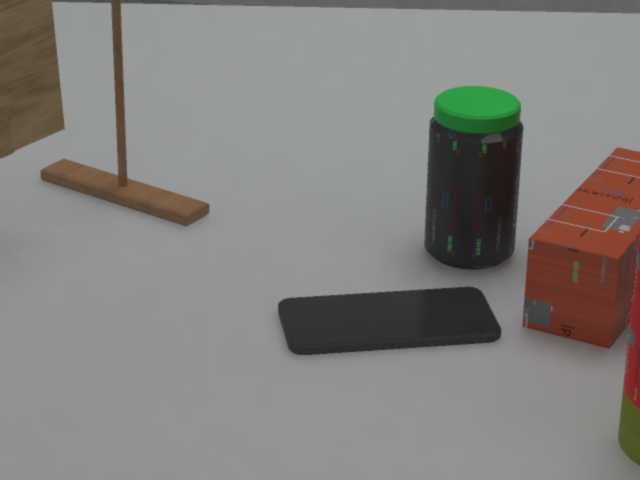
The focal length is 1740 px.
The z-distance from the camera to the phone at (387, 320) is 1.28 meters.
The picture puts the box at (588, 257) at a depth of 1.24 meters.
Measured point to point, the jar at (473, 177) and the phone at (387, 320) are 0.14 meters apart.
